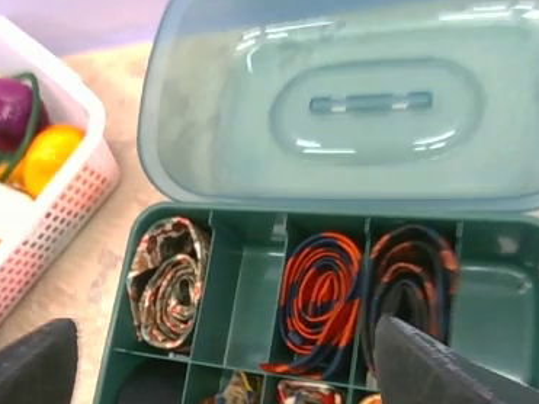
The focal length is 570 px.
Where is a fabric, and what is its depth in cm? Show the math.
Location: (170, 256)
Edges: (149, 345), (181, 218)
Apparent size = √((181 − 149)² + (345 − 218)²) = 131 px
Actual size ≈ 10.2 cm
Depth = focal length × actual size ÷ apparent size = 570 × 10.2 ÷ 131 = 44.4 cm
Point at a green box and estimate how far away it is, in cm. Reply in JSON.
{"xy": [494, 12], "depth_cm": 47.5}
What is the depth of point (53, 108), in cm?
57.3
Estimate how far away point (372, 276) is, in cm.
38.6
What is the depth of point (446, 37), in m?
0.490
